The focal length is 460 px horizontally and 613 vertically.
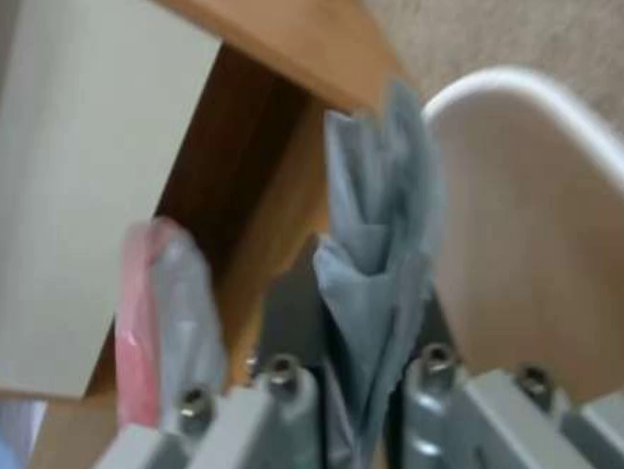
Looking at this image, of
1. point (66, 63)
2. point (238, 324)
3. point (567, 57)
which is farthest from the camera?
point (238, 324)

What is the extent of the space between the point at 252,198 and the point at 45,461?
0.77m

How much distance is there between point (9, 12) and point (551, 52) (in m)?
0.46

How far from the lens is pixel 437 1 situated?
58.2 centimetres

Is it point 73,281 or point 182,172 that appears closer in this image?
point 73,281

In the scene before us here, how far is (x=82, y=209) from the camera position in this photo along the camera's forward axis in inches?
16.46

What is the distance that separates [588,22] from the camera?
423 millimetres

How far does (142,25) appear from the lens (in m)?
0.34

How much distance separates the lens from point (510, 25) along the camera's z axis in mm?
490

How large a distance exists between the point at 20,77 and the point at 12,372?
27.8 cm

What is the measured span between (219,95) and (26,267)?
1.241 feet

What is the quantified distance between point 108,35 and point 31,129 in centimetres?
8.8

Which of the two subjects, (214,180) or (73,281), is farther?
(214,180)

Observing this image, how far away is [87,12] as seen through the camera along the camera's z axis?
1.059ft

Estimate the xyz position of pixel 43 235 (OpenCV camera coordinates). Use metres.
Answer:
(-0.246, 0.001, 0.417)

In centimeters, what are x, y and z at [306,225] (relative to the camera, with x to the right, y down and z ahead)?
(-0.7, -1.0, 59.9)

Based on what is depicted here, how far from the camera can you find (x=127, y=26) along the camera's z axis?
0.34 metres

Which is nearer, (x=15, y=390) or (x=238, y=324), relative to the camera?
(x=15, y=390)

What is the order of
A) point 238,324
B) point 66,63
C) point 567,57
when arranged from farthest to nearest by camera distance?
1. point 238,324
2. point 567,57
3. point 66,63

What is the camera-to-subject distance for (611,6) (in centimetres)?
40.9

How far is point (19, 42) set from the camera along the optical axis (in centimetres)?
31.8

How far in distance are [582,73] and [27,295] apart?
55.0 cm

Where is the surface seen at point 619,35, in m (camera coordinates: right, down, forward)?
(0.268, -0.130, 0.398)
